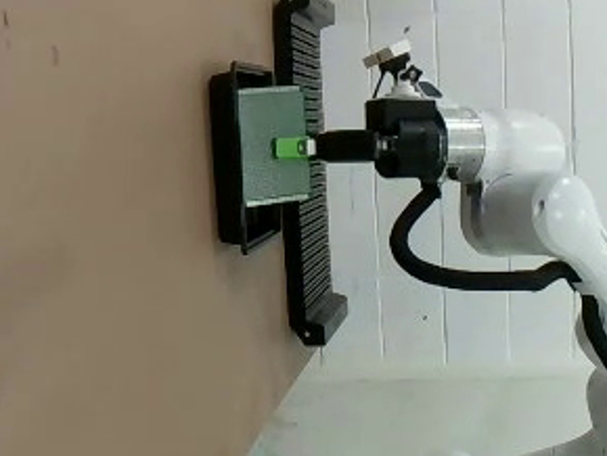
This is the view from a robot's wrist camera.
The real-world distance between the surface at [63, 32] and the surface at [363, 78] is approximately 1.71 m.
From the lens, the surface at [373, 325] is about 2.20 m away.
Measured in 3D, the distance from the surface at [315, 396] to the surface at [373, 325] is 0.28 m.
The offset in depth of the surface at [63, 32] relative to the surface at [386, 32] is -1.62 m.
